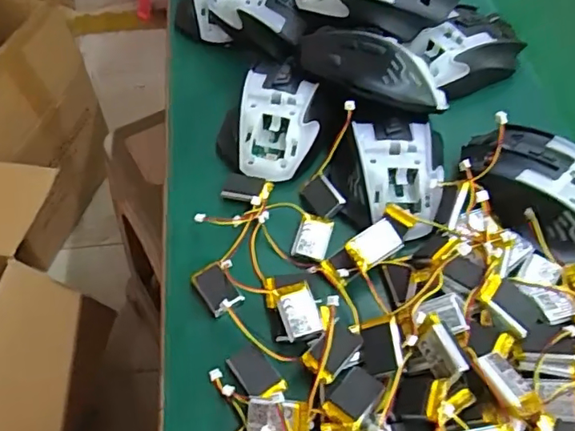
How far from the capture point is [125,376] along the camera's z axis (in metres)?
1.087

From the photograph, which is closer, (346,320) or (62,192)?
(346,320)

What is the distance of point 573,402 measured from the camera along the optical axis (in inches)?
11.14

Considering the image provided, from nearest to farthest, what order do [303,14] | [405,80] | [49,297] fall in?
1. [405,80]
2. [303,14]
3. [49,297]

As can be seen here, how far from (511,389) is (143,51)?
167.9 cm

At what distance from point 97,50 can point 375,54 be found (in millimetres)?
1591

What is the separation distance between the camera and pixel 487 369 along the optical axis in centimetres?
27.8

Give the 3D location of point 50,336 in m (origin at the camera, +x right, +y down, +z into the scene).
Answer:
(-0.326, 0.165, 0.753)

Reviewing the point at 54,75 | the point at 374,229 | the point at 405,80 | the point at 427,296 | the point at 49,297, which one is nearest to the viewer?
the point at 427,296

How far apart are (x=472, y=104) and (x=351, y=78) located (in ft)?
0.378

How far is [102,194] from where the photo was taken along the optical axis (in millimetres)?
1415

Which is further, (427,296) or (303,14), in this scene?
(303,14)

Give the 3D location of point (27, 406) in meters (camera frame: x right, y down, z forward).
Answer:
(-0.344, 0.253, 0.729)

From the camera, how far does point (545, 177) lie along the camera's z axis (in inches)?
13.68

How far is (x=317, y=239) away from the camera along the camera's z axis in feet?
1.163

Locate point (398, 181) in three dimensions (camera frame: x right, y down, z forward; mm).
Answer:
(72, -22, 363)

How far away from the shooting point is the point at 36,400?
73.5 centimetres

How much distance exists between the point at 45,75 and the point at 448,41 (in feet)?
3.223

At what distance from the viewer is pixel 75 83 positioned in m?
1.194

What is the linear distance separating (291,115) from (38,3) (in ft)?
3.175

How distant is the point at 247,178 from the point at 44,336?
513 millimetres

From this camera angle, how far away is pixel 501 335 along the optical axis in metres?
0.300

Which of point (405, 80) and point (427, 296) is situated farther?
point (405, 80)
